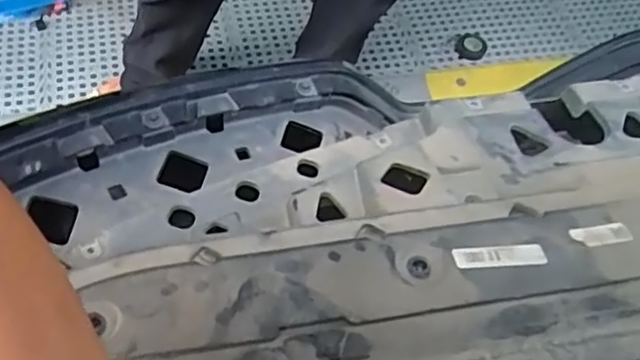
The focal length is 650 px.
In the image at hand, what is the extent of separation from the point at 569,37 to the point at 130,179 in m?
1.167

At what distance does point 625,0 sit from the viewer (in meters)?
1.473

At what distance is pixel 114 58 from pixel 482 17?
812mm

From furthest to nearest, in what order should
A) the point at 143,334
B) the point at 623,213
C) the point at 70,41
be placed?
the point at 70,41
the point at 623,213
the point at 143,334

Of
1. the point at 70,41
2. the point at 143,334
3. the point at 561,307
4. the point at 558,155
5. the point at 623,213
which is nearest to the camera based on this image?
the point at 143,334

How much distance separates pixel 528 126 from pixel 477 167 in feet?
0.211

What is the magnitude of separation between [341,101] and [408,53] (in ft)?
2.543

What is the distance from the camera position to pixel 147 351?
371mm

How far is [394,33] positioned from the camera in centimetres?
141.6

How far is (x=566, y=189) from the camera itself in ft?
1.685

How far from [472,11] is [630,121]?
946mm

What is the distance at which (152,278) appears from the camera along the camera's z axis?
0.403m

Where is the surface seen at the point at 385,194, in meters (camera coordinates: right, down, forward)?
(0.050, 0.011, 0.508)

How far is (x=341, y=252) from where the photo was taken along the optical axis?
43.3 centimetres

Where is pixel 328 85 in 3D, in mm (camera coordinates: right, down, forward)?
(9, -97, 666)

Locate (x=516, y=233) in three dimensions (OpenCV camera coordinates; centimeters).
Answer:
(13.1, 3.5, 45.4)

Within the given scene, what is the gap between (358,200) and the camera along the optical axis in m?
0.514

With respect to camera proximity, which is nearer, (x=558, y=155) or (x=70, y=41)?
(x=558, y=155)

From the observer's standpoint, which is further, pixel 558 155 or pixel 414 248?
pixel 558 155

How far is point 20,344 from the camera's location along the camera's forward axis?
0.252m

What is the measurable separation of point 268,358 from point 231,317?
0.032 meters

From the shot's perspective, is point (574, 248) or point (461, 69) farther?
point (461, 69)

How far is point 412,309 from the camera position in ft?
1.341
